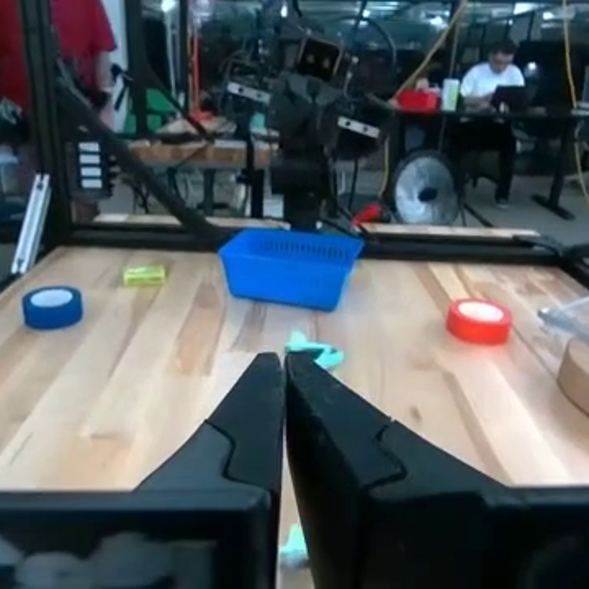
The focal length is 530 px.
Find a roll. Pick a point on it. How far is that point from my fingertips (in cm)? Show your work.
Where the fingertips would meet: pixel (293, 383), depth ≈ 10.9 cm
Roll: pixel (54, 310), depth ≈ 54.4 cm
Forward = object depth - fingertip depth = 54.4 - 10.9 = 43.5 cm
Right of the fingertips ≈ -20.2 cm
Down from the fingertips ≈ 0.0 cm
Straight-line distance = sqrt(forward^2 + right^2 + down^2) = sqrt(43.5^2 + (-20.2)^2 + 0.0^2) = 48.0 cm
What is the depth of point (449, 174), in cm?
324.3
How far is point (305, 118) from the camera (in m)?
0.562
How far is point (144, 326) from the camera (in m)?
0.556
